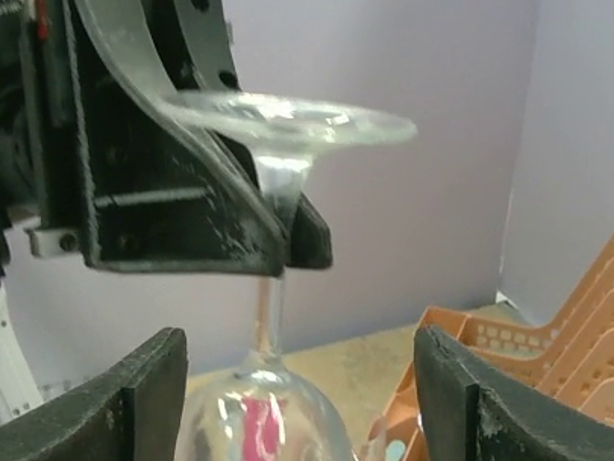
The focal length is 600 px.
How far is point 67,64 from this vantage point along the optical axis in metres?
0.199

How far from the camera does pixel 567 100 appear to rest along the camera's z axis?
0.890 meters

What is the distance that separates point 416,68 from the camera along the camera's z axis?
90.0 centimetres

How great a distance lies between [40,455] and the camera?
0.225 feet

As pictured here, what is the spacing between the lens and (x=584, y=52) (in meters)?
0.845

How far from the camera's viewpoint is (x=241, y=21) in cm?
79.8

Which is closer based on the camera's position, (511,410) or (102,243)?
(511,410)

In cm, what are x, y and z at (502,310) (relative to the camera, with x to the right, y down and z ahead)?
(36.1, 14.8, 109.2)

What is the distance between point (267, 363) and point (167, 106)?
0.267 ft

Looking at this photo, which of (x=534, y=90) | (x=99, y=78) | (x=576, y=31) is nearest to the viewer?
(x=99, y=78)

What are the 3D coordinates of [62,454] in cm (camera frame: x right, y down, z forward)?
(-3.0, 2.8, 7.2)

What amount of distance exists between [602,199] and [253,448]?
2.713 ft

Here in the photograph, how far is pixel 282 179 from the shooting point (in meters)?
0.162

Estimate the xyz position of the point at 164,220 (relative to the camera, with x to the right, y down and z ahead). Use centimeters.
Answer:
(-4.6, -0.3, 19.1)

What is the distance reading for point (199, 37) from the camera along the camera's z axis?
0.210 metres

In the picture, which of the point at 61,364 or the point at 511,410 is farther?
the point at 61,364

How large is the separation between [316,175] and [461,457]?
0.821m

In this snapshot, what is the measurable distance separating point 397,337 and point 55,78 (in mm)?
873

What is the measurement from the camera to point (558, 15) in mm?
880

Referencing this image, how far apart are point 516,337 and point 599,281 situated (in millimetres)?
192

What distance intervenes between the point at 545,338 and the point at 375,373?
25.7 centimetres

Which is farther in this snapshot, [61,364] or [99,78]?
[61,364]

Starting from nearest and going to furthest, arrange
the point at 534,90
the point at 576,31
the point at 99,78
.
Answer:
the point at 99,78
the point at 576,31
the point at 534,90
